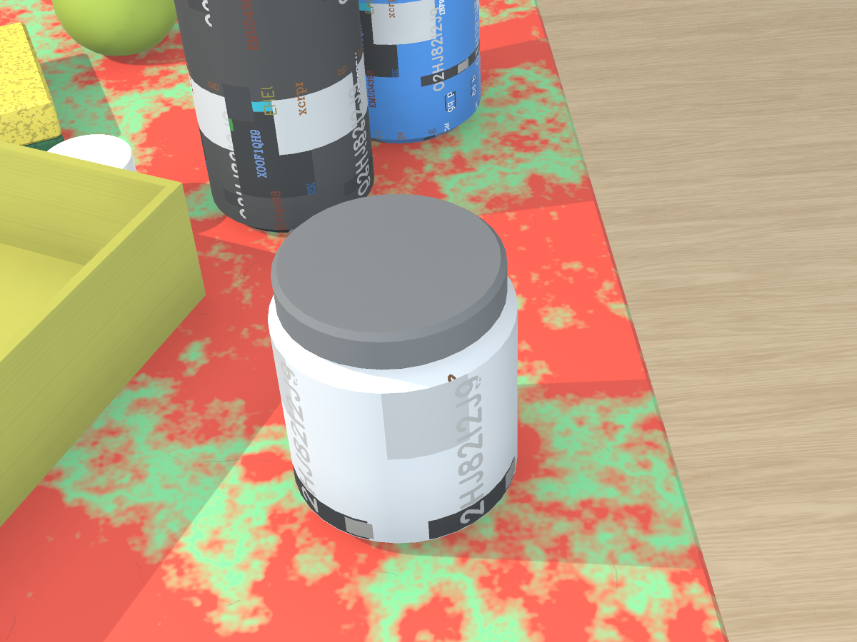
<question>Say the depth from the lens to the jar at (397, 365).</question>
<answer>Approx. 369 mm</answer>
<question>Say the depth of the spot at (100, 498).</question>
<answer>Approx. 448 mm</answer>
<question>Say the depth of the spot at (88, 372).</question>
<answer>Approx. 467 mm</answer>
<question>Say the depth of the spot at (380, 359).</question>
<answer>Approx. 367 mm</answer>
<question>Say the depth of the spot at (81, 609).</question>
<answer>Approx. 411 mm</answer>
